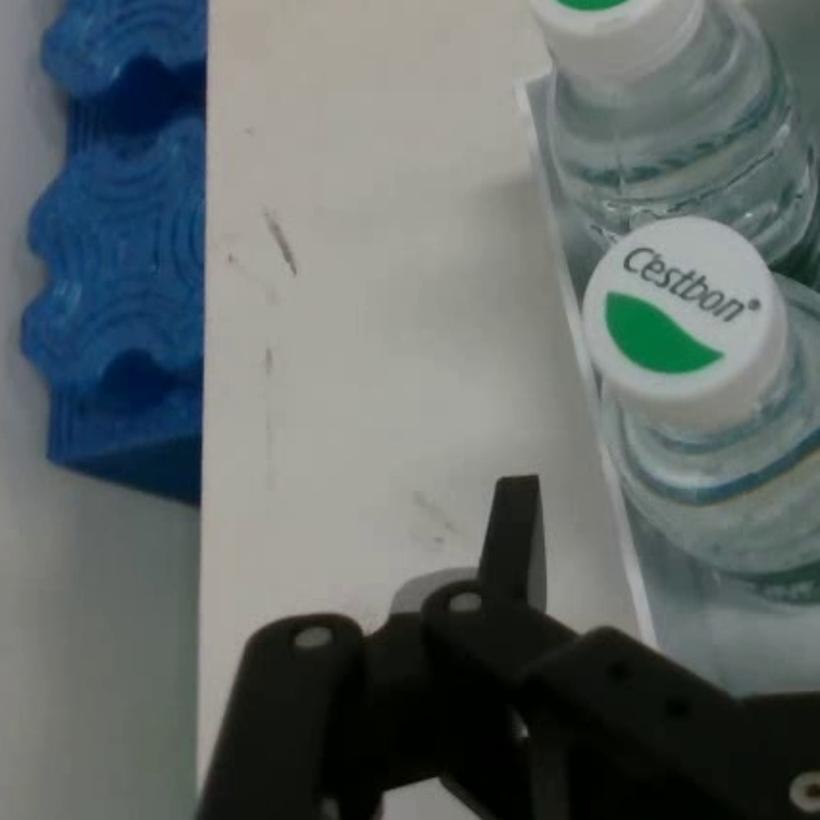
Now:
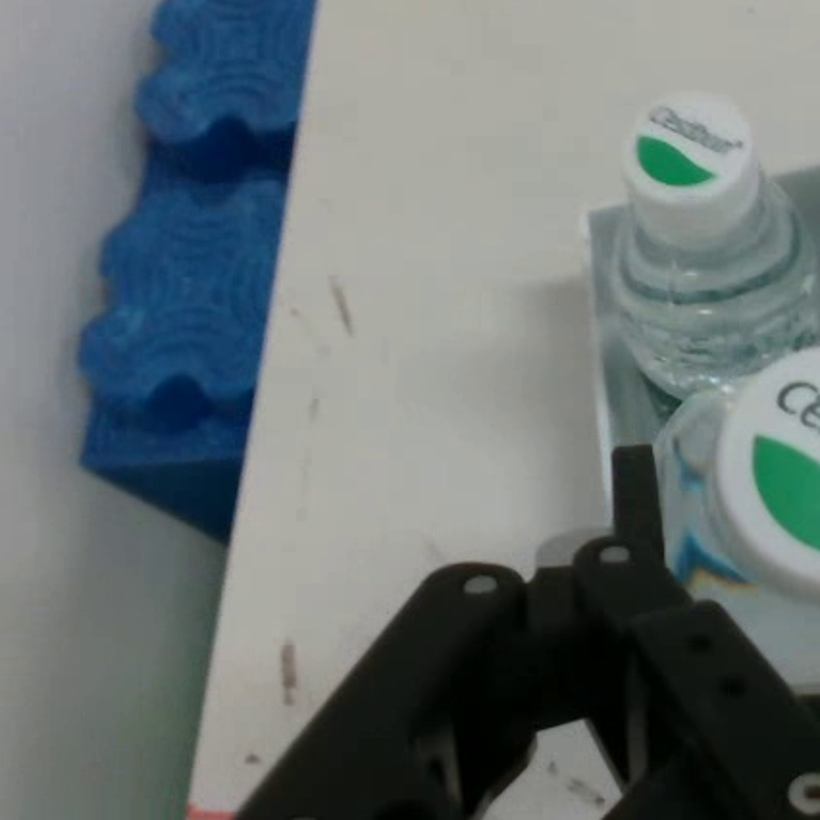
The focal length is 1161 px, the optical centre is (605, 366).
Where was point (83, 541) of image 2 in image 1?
[69, 540]
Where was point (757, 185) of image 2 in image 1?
out of view
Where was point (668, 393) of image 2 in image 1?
hidden
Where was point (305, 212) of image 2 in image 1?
[227, 146]
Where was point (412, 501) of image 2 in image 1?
[392, 447]
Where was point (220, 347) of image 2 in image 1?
[168, 311]
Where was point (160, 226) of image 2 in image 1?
[85, 189]
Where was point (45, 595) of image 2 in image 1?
[36, 603]
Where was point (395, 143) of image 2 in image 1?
[314, 51]
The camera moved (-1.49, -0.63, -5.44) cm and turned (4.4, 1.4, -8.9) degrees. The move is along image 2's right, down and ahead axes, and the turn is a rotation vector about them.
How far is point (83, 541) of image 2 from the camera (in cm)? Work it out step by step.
Match in image 1: (69, 540)
Lens distortion: small
With the camera's turn undone = (69, 540) rotated by (-4.4, -1.4, 8.9) degrees = (0, 545)
Shift in x = 0 - 83 = -83 px
Pixels from centre = 0 - 605 = -605 px
Depth = (focal length * move right - pixels from centre * move ahead) / shift = (1161 * (-1.49) - (-605) * (-5.44)) / (-83) = (-1729.89 - 3291.2) / (-83) = -5021.09 / (-83) = 60.5 cm
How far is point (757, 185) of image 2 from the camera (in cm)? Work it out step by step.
Match in image 1: out of view, so can't triangulate
Estimated depth: about 28.0 cm
